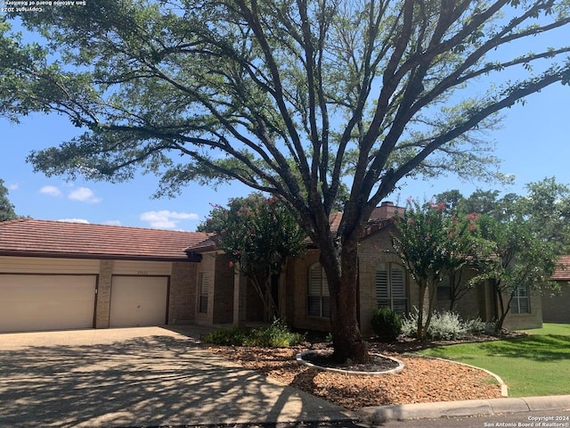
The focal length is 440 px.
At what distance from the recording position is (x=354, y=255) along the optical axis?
9578 mm

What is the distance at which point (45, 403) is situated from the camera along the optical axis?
6707 mm

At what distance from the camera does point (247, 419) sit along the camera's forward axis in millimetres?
6168

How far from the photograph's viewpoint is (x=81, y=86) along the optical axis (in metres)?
10.6

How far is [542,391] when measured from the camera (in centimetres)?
775

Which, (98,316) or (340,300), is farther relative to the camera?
(98,316)

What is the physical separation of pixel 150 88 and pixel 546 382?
39.7ft

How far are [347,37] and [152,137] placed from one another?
22.2 feet

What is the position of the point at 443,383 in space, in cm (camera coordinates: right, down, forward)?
(297, 319, 824)

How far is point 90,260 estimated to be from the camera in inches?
714

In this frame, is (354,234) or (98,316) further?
(98,316)

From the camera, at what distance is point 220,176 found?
14.7 m

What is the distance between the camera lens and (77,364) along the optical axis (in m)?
9.93

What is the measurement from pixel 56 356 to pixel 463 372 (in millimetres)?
9676

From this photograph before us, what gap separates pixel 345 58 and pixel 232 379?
33.6ft

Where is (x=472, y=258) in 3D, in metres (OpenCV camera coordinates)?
(6.81, 1.60, 15.94)

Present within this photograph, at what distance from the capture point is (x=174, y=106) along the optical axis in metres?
13.2

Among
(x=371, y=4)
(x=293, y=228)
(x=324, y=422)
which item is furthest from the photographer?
(x=293, y=228)

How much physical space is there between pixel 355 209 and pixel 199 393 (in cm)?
489

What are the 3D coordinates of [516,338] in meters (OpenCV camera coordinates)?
(8.17, 4.39, 15.52)

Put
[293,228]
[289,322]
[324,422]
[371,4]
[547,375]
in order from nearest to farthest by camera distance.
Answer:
[324,422] < [547,375] < [371,4] < [293,228] < [289,322]

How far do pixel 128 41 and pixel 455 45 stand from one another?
7.38 meters

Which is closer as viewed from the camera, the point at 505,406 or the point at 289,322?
the point at 505,406
